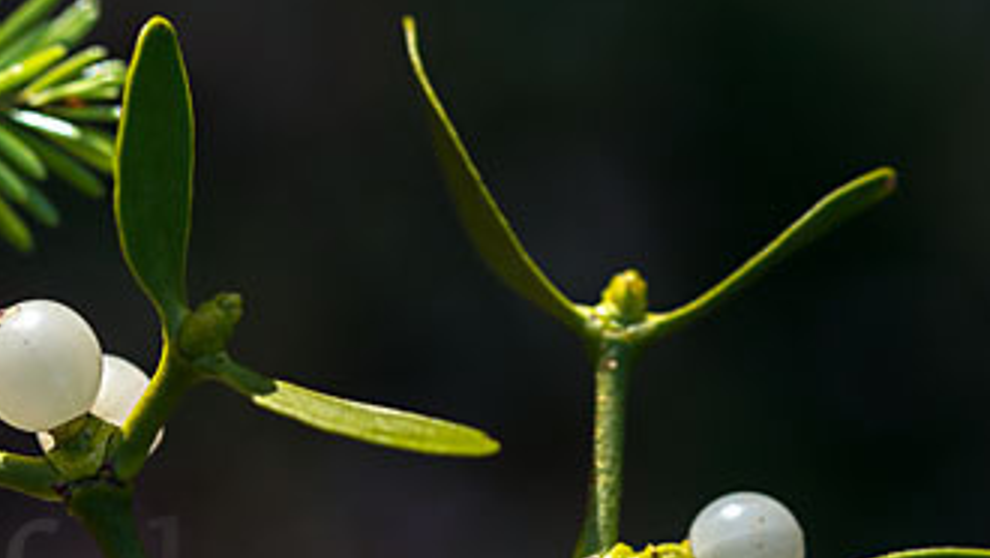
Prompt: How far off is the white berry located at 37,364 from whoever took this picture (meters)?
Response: Around 0.15 m.

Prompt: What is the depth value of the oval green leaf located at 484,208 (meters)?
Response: 0.16 m.

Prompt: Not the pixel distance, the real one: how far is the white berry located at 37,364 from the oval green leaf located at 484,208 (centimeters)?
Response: approx 4 cm

